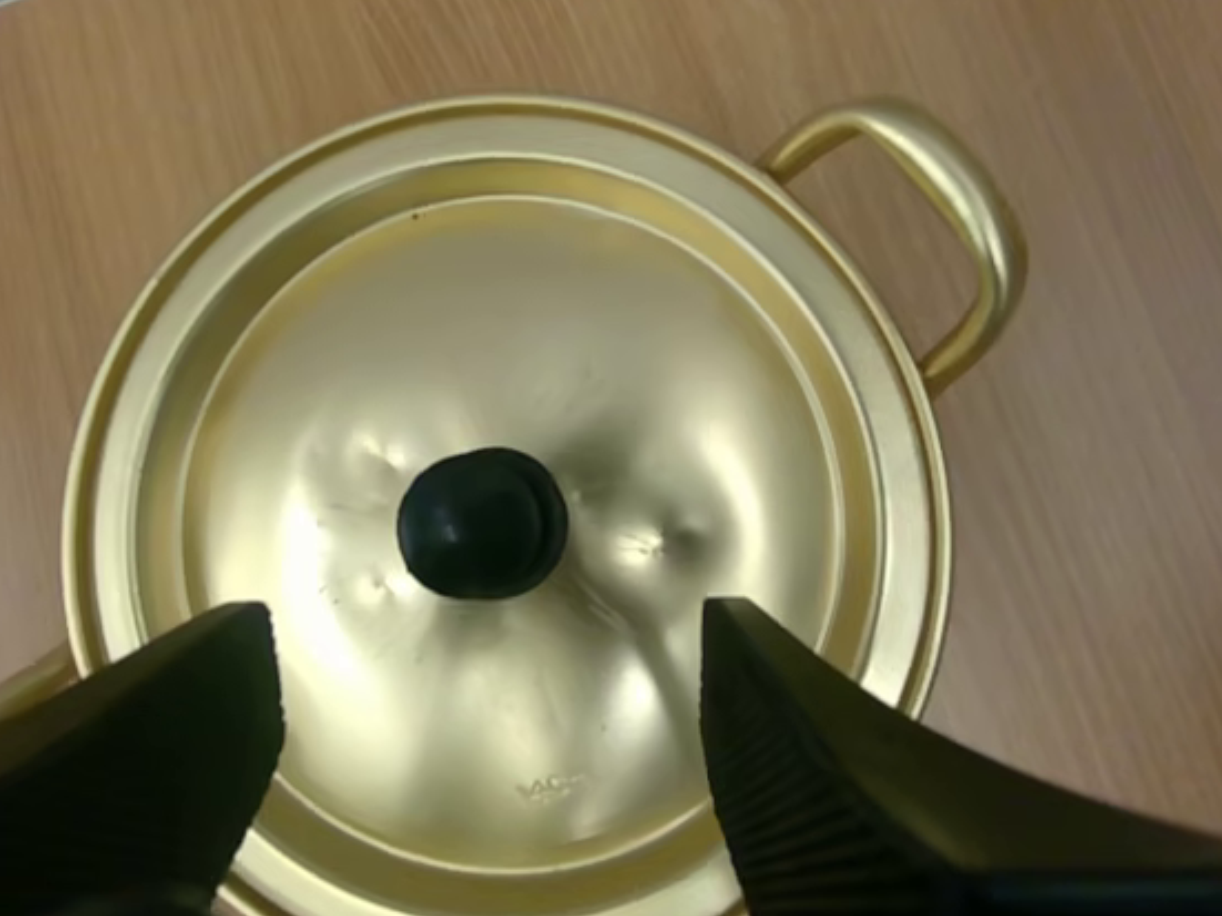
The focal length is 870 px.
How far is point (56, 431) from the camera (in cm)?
25.0
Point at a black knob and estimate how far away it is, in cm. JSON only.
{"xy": [482, 522], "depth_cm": 13.8}
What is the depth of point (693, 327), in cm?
16.9
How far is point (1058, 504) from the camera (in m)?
0.222
